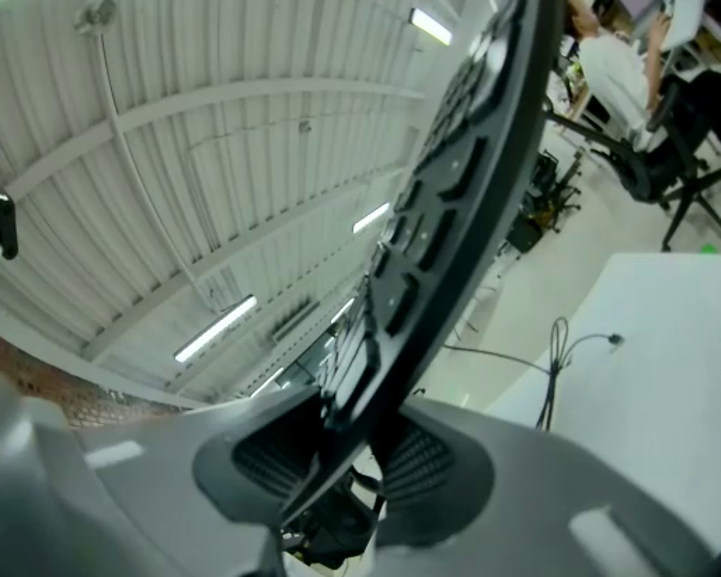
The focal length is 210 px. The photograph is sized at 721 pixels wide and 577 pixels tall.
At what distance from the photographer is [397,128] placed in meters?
3.202

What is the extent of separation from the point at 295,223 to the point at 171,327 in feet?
6.508

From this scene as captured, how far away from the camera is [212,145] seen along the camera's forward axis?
1.256 metres

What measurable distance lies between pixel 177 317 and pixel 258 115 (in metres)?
2.296

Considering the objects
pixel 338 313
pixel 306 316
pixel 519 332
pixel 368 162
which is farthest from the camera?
pixel 338 313

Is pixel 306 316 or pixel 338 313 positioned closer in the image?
pixel 306 316

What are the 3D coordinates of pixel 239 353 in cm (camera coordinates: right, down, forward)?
(-230.8, 124.2, 358.0)

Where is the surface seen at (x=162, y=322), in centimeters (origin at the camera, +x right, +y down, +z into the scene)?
(-219.1, 37.5, 177.6)

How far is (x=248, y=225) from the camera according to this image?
2138 mm

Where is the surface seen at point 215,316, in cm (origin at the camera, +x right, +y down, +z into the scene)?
(-199.2, 38.8, 252.5)

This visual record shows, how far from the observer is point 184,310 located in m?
1.995

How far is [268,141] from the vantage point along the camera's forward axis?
1.648 m

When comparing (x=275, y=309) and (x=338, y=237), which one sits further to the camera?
(x=338, y=237)

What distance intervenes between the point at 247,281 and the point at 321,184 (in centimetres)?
170.3

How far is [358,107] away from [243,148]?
64.09 inches

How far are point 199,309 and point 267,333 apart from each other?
79.22 inches

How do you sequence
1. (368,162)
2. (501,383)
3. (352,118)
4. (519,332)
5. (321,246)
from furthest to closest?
(321,246)
(368,162)
(352,118)
(519,332)
(501,383)

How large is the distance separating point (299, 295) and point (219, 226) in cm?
256.2

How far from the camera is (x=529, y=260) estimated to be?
94.66 inches

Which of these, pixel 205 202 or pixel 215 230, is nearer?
pixel 205 202

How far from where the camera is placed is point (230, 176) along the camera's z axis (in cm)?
158.2

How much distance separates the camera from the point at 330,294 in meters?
5.406

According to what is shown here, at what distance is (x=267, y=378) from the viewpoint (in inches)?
181.07
